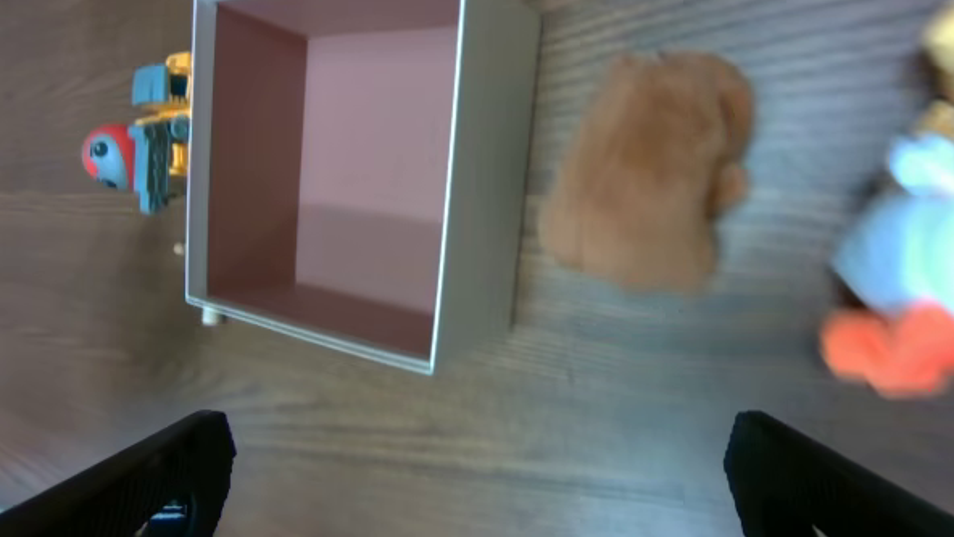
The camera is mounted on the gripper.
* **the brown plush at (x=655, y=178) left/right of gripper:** right
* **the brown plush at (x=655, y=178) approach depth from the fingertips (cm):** 13
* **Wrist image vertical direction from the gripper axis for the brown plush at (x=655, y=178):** up
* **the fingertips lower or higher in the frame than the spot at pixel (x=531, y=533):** higher
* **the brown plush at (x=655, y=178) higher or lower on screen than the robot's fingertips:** higher
